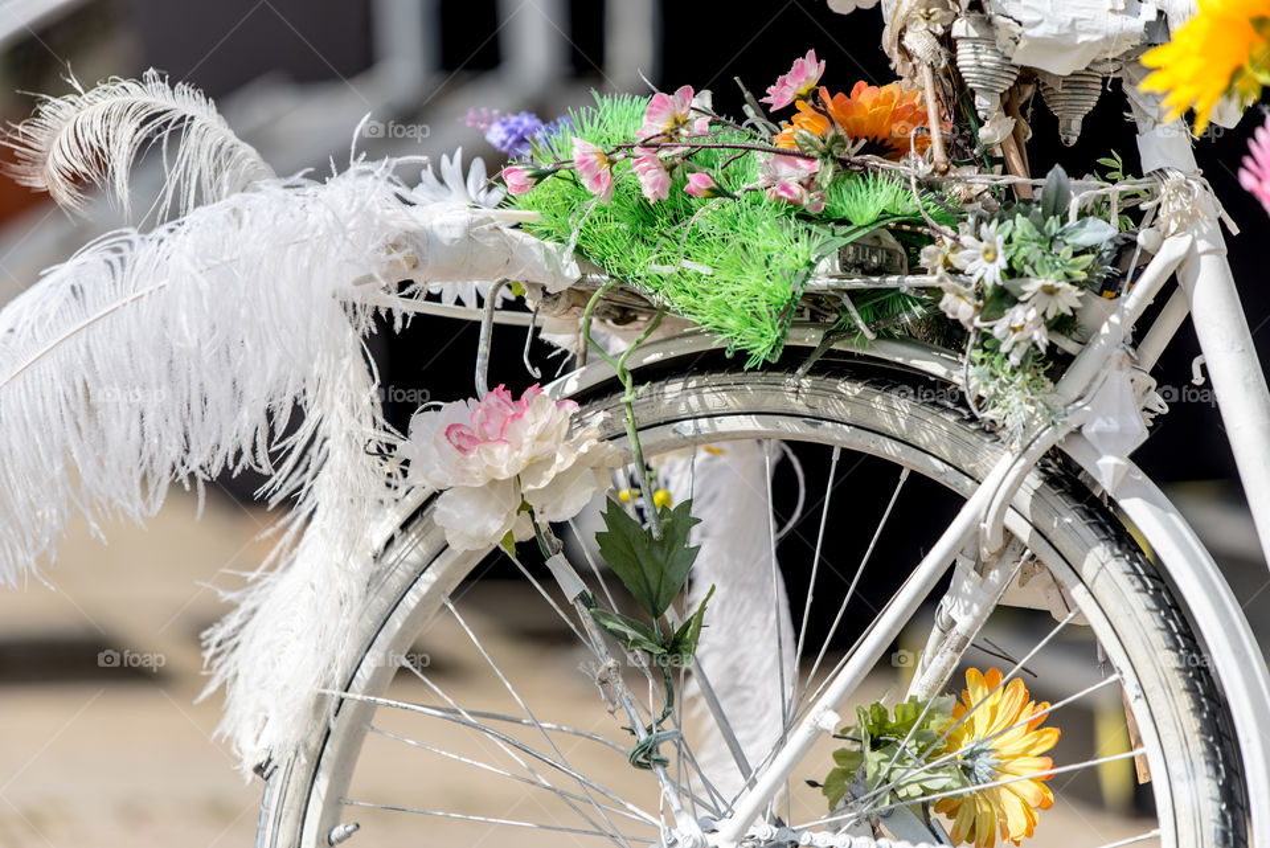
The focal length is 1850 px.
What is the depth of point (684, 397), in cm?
123.7
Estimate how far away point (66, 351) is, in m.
1.126
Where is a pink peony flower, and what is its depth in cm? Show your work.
Pixel: (506, 465)
Opposite edges: (408, 472), (619, 459)
Size in the image = √((619 − 408)² + (472 − 459)²) = 211 px
Actual size ≈ 13.7 cm
Depth = focal length × actual size ÷ size in the image = 1850 × 13.7 ÷ 211 = 120.1 cm
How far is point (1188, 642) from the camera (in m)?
1.113
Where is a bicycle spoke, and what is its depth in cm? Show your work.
Pixel: (499, 742)
Opposite edges: (324, 689), (655, 819)
Size in the image = √((655 − 324)² + (819 − 689)²) = 356 px
Actual size ≈ 25.0 cm
Depth = focal length × actual size ÷ size in the image = 1850 × 25.0 ÷ 356 = 129.9 cm
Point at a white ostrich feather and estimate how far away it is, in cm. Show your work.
Pixel: (737, 607)
Opposite edges: (726, 443), (742, 785)
Size in the image = √((742 − 726)² + (785 − 443)²) = 342 px
Actual size ≈ 27.3 cm
Depth = focal length × actual size ÷ size in the image = 1850 × 27.3 ÷ 342 = 147.7 cm
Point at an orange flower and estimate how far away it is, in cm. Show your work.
Pixel: (867, 119)
Opposite edges: (793, 118), (941, 127)
Size in the image = √((941 − 793)² + (127 − 118)²) = 148 px
Actual size ≈ 9.6 cm
Depth = focal length × actual size ÷ size in the image = 1850 × 9.6 ÷ 148 = 120.0 cm
